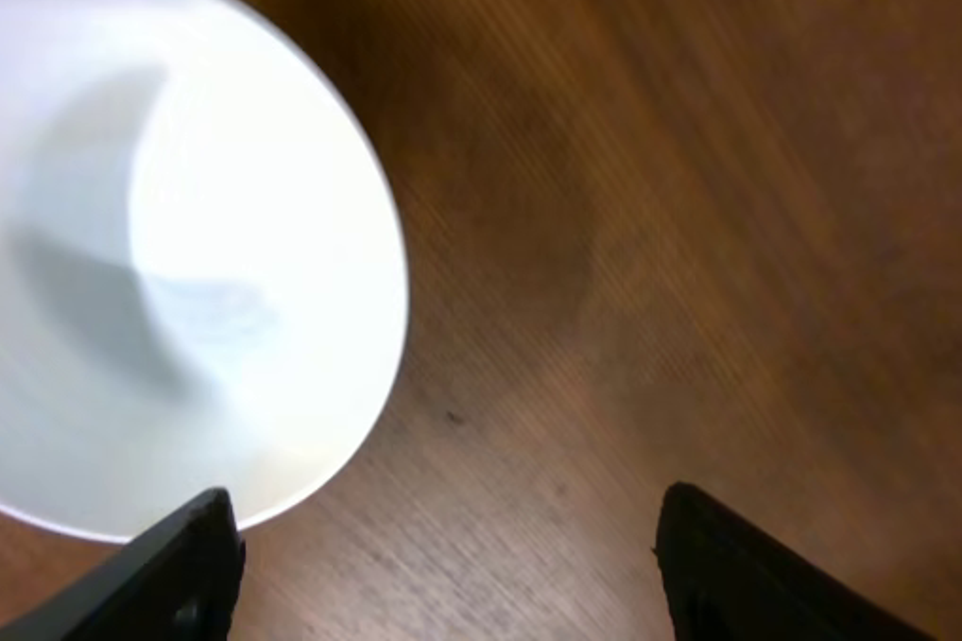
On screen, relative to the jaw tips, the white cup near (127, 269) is higher.
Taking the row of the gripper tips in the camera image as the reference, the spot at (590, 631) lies below it.
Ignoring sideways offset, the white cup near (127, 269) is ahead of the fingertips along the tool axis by 8.2 centimetres.
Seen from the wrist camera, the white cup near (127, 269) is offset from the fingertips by 8.8 centimetres to the left.
